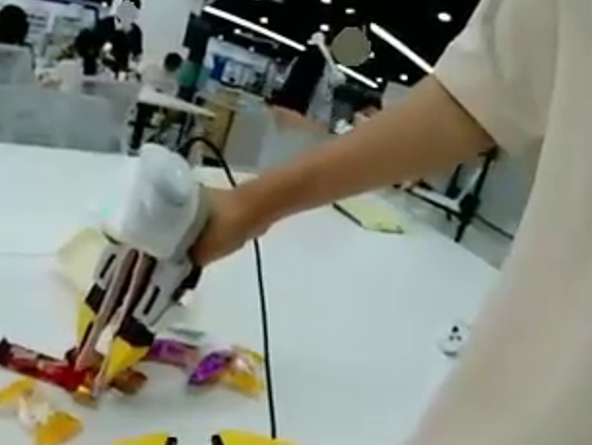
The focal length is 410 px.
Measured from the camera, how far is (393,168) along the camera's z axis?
35.1cm

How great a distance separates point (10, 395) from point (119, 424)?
0.105m

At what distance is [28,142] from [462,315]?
130.4 centimetres

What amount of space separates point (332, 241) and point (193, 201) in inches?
33.43

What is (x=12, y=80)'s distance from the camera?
1.549 m

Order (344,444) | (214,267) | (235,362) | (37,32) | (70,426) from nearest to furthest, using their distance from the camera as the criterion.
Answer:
1. (70,426)
2. (344,444)
3. (235,362)
4. (214,267)
5. (37,32)

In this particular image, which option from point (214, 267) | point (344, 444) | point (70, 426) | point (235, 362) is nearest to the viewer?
point (70, 426)

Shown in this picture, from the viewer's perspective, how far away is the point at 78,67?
81.01 inches

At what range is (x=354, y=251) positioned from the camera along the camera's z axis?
1.104 m

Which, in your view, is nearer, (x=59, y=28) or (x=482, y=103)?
(x=482, y=103)

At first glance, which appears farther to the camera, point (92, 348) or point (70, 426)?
point (92, 348)

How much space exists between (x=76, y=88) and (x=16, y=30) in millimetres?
559

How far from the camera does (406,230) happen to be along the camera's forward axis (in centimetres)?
167.6

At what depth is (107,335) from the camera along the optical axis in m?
0.336

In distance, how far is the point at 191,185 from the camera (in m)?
0.277

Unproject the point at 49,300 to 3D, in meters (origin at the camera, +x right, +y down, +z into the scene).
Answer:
(-0.298, 0.096, 0.431)

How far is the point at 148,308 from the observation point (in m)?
0.313

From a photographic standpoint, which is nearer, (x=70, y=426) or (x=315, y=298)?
(x=70, y=426)

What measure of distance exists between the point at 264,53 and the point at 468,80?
6.092 m

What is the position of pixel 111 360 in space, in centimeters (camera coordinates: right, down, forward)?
(-15.2, 11.8, 30.8)

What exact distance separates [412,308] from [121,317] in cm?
72.1

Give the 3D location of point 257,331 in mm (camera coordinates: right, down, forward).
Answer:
(-52, 154, 571)

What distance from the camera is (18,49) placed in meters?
1.496
